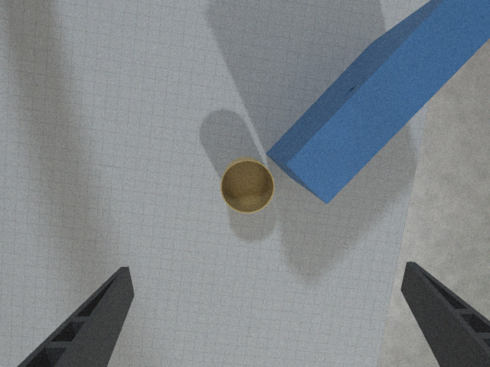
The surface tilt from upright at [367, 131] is 90 degrees.
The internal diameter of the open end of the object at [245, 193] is 47 mm.
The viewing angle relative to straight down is 8 degrees.
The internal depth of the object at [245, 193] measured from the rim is 53 mm.
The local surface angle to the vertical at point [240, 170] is 90 degrees.
